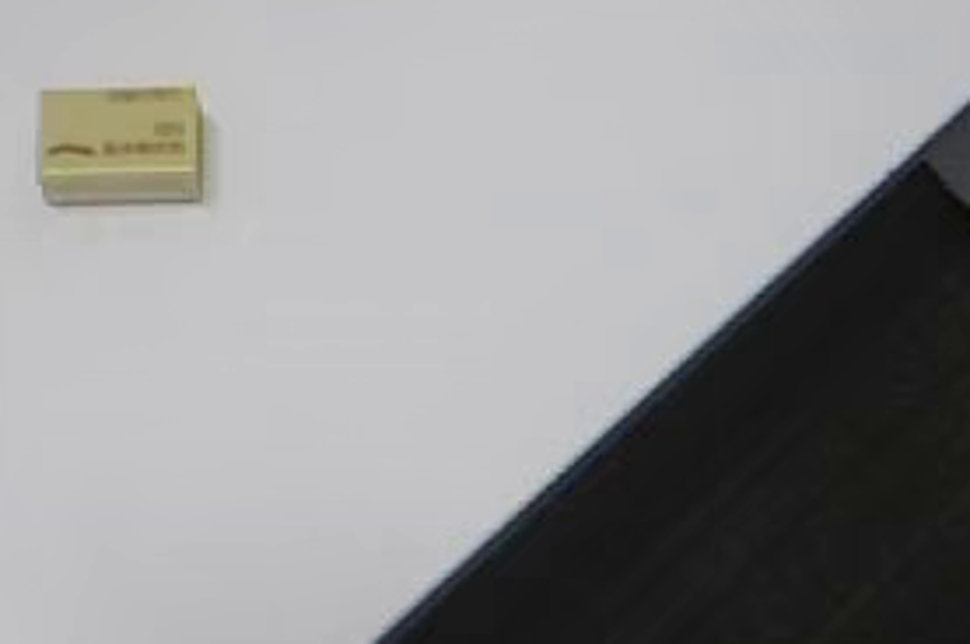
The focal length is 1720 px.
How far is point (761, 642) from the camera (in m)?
1.00
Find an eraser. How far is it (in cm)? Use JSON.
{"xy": [113, 141], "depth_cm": 34.6}
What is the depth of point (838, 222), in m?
0.36
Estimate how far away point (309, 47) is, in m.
0.37
